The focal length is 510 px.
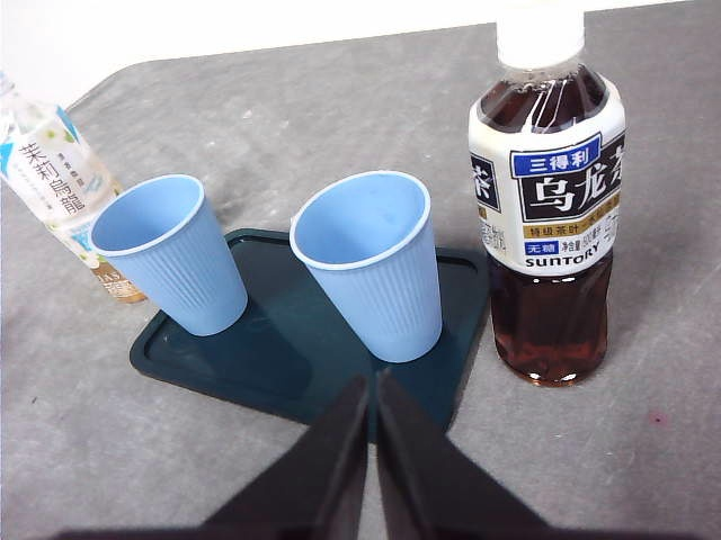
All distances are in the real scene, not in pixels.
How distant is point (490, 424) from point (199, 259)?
0.214m

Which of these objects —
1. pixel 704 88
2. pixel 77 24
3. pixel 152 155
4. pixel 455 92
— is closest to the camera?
pixel 704 88

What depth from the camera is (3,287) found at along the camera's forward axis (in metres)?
0.522

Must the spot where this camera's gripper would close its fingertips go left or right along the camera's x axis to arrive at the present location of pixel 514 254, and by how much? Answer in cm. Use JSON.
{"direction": "right", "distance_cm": 6.6}

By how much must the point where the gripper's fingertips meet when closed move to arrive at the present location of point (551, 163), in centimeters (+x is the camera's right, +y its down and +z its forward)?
(6.9, -7.0, 7.2)

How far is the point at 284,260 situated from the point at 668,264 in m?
0.289

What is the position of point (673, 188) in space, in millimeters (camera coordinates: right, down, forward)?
(229, -61, 386)

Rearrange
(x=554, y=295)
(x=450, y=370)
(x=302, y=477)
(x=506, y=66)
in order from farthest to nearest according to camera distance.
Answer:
(x=450, y=370) → (x=554, y=295) → (x=506, y=66) → (x=302, y=477)

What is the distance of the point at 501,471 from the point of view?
10.97 inches

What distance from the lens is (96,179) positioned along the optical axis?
0.373m

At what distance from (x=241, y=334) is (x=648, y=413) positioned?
0.901 ft

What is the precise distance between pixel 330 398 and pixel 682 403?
203 millimetres

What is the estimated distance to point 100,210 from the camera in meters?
0.382

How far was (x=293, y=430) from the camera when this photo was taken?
12.83 inches

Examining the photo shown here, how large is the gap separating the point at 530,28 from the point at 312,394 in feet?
0.812

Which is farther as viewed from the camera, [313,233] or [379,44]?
[379,44]

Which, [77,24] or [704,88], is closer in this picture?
[704,88]

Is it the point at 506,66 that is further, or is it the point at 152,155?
the point at 152,155

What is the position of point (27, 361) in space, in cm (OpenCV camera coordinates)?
(-29.2, 8.0, 43.5)

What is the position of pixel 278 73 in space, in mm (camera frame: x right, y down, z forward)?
(-128, -276, 719)

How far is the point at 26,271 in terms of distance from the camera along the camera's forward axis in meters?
0.532

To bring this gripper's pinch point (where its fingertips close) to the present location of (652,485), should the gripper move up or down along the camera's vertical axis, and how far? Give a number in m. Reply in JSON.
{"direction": "down", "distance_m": 0.079}

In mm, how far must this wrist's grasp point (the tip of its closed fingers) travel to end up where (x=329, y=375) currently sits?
226

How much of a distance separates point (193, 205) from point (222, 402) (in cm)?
14.0

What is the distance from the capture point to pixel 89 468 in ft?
1.129

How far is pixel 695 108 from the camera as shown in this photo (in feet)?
1.450

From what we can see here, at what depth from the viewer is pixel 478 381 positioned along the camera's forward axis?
0.320m
